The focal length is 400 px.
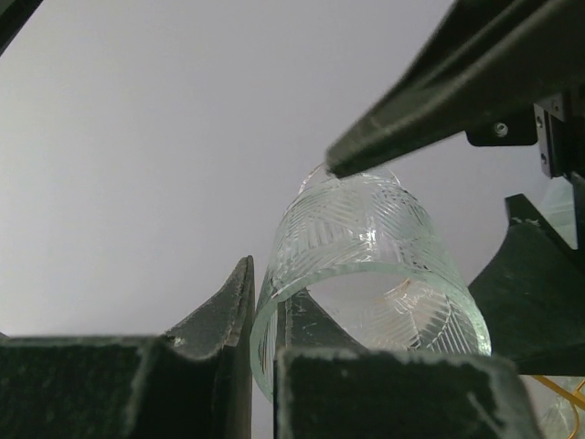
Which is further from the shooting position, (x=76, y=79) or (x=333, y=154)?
(x=76, y=79)

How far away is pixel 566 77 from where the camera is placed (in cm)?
9.2

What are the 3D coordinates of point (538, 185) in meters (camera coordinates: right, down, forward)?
(0.471, -0.065, 0.755)

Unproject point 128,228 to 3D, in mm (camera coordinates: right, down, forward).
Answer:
(-304, 16, 725)

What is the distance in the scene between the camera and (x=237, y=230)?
734 millimetres

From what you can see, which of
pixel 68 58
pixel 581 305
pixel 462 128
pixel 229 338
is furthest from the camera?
pixel 68 58

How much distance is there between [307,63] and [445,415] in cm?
77.8

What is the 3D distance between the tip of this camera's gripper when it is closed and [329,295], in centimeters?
3.2

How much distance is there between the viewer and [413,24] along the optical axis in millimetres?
754

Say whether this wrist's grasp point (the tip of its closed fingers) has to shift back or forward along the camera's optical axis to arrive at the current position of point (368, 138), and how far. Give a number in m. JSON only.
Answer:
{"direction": "back", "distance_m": 0.045}

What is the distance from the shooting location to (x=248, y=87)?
29.11 inches

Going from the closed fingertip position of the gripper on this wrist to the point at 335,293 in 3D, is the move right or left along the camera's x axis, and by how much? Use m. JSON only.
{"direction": "right", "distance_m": 0.026}

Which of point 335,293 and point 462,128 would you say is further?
point 335,293

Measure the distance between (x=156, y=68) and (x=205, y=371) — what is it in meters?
0.79

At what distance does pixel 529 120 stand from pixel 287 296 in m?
0.19

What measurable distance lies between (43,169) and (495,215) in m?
0.85

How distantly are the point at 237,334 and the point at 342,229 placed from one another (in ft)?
0.18

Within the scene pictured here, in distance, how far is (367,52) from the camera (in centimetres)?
75.0

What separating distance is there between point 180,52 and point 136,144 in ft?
0.62

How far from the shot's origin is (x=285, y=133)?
2.435 ft

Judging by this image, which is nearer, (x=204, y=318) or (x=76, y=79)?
(x=204, y=318)

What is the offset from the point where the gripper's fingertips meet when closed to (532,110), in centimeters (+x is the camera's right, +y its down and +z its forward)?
(13.7, -7.7, 6.4)

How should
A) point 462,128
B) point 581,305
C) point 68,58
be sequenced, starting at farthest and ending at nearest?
point 68,58 → point 581,305 → point 462,128

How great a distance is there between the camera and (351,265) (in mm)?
108

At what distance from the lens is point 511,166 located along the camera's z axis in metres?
0.76

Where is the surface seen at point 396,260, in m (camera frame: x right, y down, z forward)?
(0.029, 0.011, 0.110)

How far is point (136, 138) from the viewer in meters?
0.73
